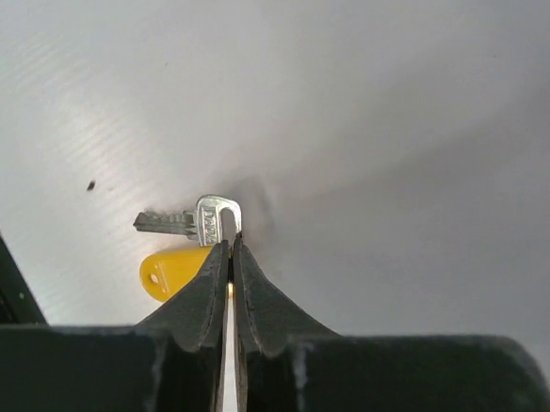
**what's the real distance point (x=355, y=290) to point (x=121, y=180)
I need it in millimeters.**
110 millimeters

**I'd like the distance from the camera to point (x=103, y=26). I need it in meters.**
0.168 meters

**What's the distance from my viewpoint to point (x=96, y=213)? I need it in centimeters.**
17.4 centimeters

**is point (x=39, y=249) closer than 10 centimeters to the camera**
no

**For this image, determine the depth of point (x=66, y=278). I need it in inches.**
7.0 inches

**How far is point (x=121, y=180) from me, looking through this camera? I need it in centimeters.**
17.2 centimeters

